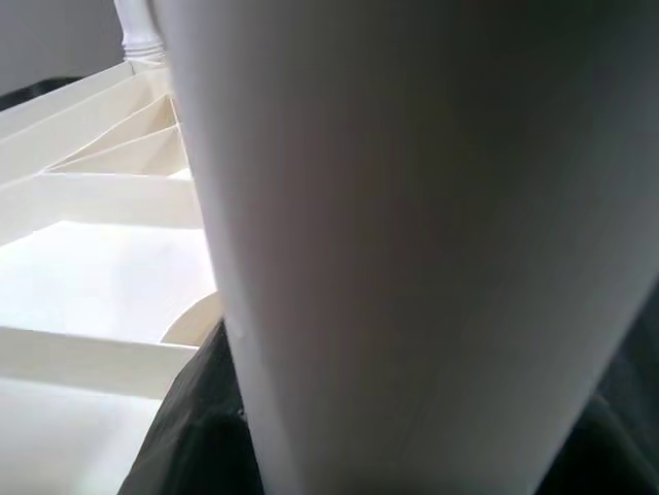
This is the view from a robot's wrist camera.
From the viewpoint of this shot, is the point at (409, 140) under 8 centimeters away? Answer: Yes
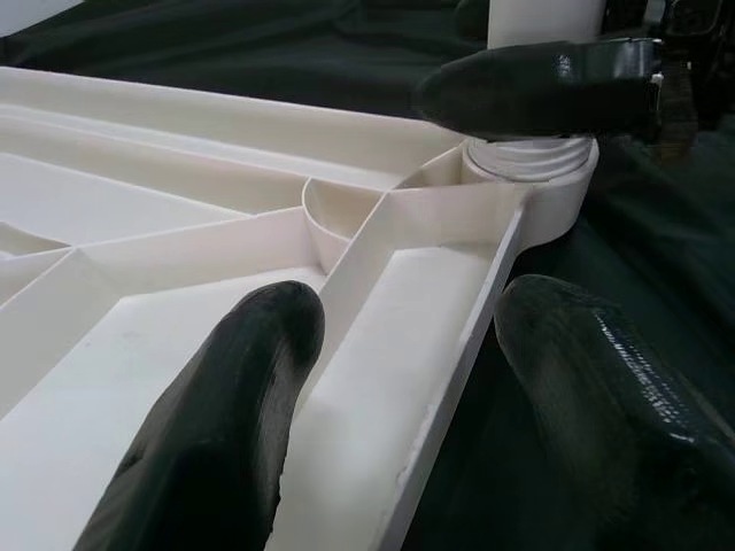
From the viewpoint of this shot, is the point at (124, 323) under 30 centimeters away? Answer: Yes
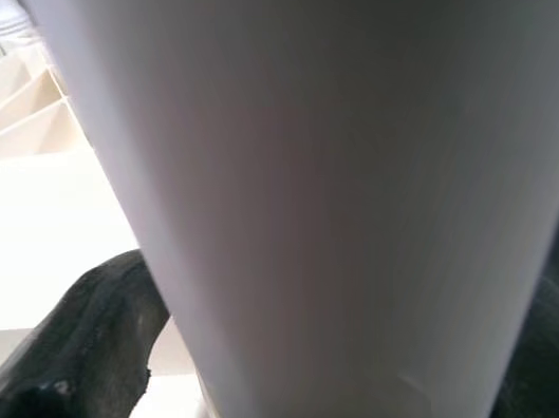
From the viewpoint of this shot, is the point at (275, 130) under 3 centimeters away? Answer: No
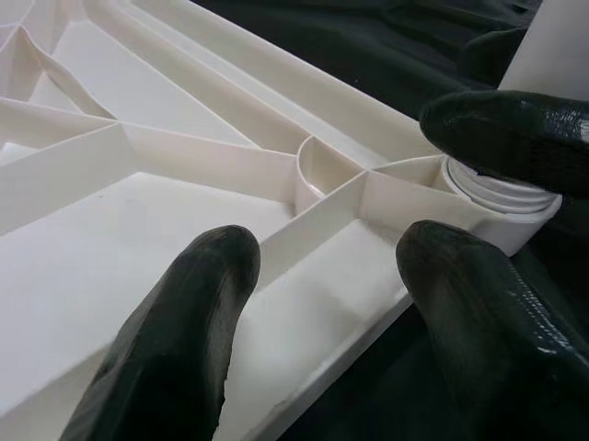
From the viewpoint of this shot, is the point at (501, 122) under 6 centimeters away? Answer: No
